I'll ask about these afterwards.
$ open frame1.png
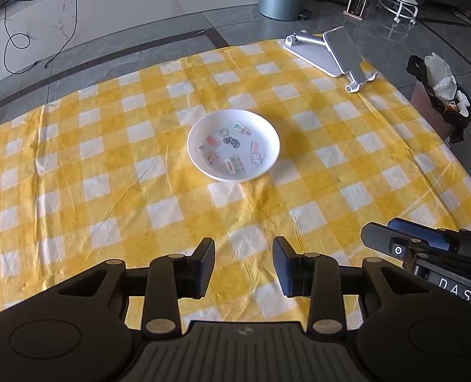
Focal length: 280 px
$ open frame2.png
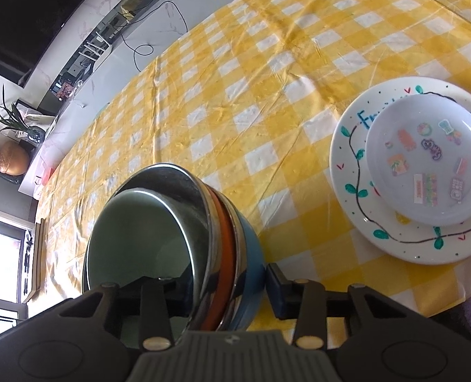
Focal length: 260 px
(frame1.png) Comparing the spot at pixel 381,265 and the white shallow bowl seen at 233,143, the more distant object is the white shallow bowl seen at 233,143.
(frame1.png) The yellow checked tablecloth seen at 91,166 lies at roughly 284 millimetres from the camera.
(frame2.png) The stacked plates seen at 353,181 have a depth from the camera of 164 millimetres.
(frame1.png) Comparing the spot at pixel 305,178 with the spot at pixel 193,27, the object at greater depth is the spot at pixel 193,27.
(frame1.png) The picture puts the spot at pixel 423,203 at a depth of 273 millimetres.
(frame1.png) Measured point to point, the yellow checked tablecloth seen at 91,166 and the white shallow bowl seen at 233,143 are 159 millimetres apart.
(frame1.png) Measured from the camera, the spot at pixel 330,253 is 247 millimetres away.
